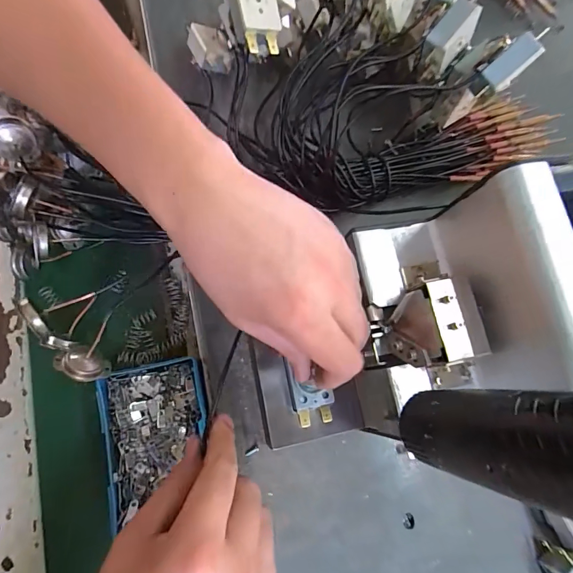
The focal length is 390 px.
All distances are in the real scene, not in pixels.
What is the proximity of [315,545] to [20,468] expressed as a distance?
0.213 metres

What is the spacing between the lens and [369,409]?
27.3 centimetres

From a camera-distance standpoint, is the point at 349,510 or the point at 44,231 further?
the point at 349,510

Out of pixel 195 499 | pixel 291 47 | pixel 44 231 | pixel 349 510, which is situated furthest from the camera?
pixel 291 47

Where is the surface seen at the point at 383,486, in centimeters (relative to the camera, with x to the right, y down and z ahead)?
(7.1, 14.6, 28.3)

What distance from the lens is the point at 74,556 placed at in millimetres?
274

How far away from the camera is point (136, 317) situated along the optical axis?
0.315m

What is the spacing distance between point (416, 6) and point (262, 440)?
34.8cm

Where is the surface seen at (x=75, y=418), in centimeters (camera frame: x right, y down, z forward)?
(-16.6, 10.3, 30.5)

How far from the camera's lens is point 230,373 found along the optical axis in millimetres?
283

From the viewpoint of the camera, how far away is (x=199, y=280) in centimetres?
20.5

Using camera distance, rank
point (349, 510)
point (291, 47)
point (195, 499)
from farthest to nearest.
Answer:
1. point (291, 47)
2. point (349, 510)
3. point (195, 499)

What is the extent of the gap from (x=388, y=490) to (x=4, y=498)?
0.270 metres

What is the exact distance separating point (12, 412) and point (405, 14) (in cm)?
41.2

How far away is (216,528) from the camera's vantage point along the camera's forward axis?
17.5 centimetres

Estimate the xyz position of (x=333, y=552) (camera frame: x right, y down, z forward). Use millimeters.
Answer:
(32, 182, 265)

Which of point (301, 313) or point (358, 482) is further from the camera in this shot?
point (358, 482)

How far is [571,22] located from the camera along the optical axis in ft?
1.598

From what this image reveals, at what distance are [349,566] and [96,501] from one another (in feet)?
0.620

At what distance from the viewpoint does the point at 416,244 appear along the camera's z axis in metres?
0.246

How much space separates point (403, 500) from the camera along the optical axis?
0.282 metres

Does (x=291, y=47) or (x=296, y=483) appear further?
(x=291, y=47)

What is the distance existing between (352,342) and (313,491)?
0.138 meters
